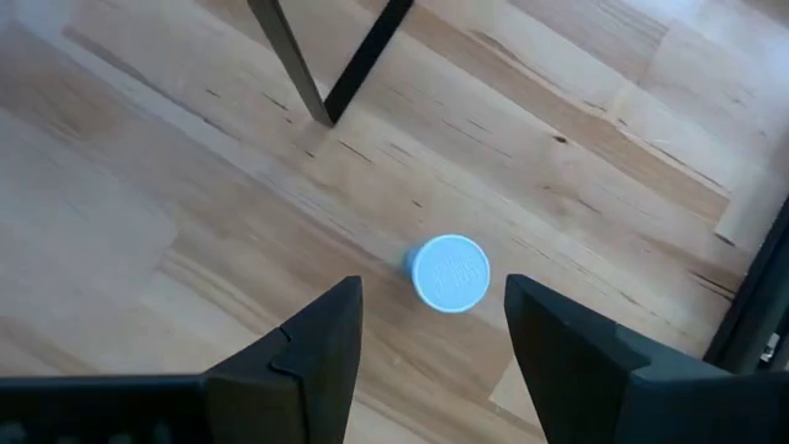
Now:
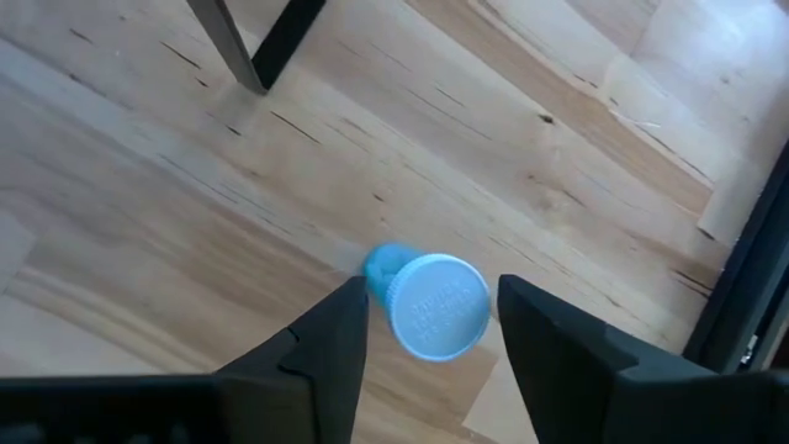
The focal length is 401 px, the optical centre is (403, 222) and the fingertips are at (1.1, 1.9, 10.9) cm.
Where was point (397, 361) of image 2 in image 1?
[432, 339]
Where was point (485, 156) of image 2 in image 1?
[506, 170]
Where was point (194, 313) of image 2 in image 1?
[278, 291]
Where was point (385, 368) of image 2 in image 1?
[422, 344]
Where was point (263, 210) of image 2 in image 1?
[329, 212]
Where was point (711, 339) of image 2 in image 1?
[732, 339]
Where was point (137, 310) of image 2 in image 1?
[240, 286]
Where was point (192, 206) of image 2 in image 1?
[280, 210]
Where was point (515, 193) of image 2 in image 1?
[534, 201]
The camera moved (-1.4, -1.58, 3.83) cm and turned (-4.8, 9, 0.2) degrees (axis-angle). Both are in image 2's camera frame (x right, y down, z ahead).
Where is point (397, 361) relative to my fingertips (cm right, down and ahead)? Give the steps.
Match in image 1: (432, 339)
Lens distortion: small
Corrected for the turn = (432, 339) rotated by (4.8, -9, -0.2) degrees = (369, 303)
Disparity in y = 303 - 361 = -58 px
Pixels from centre = 303 - 222 = 81 px
Depth = (focal length * move down - pixels from centre * move ahead) / disparity = (401 * (-1.58) - 81 * 3.83) / (-58) = (-633.58 - 310.23) / (-58) = -943.81 / (-58) = 16.3 cm
Right of the camera = (x - centre x) * depth / focal length = (397 - 403) * 16.3 / 401 = -0.2 cm
Down from the camera = (y - centre y) * depth / focal length = (361 - 222) * 16.3 / 401 = 5.7 cm
Offset = (right, down, depth) - fingertips = (-0.2, 5.7, 16.3) - (1.1, 1.9, 10.9) = (-1.3, 3.8, 5.4) cm
If I closed now, would that point be between the fingertips? no
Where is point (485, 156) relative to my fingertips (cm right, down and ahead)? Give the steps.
Match in image 1: (506, 170)
Lens distortion: small
Corrected for the turn = (506, 170) rotated by (4.8, -9, -0.2) degrees = (442, 137)
Disparity in x = 442 - 485 = -43 px
Pixels from centre = 442 - 403 = 39 px
Depth = (focal length * move right - pixels from centre * move ahead) / disparity = (401 * (-1.4) - 39 * 3.83) / (-43) = (-561.4 - 149.37) / (-43) = -710.77 / (-43) = 16.5 cm
Right of the camera = (x - centre x) * depth / focal length = (485 - 403) * 16.5 / 401 = 3.4 cm
Down from the camera = (y - centre y) * depth / focal length = (156 - 222) * 16.5 / 401 = -2.7 cm
Offset = (right, down, depth) - fingertips = (3.4, -2.7, 16.5) - (1.1, 1.9, 10.9) = (2.3, -4.6, 5.6) cm
If I closed now, would that point be between the fingertips? no
